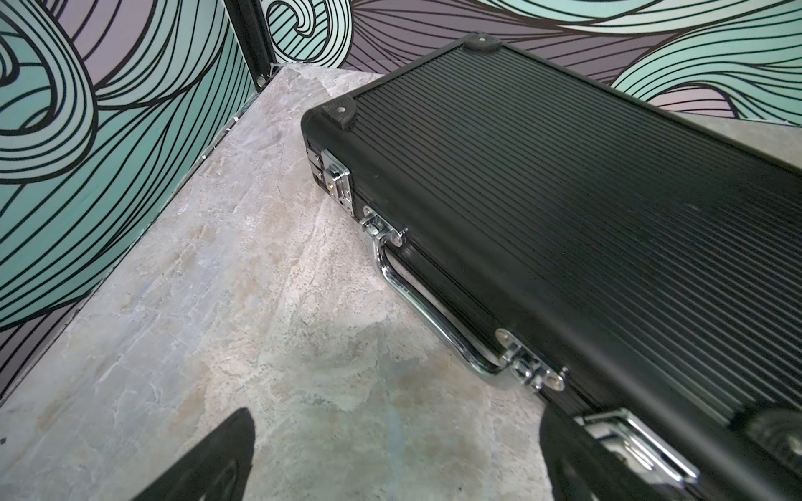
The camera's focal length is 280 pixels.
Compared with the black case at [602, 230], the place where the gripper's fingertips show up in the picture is lower.
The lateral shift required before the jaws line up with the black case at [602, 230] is 0.110 m to the right.
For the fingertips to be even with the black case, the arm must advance 0.077 m.
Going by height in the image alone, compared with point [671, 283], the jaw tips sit lower.
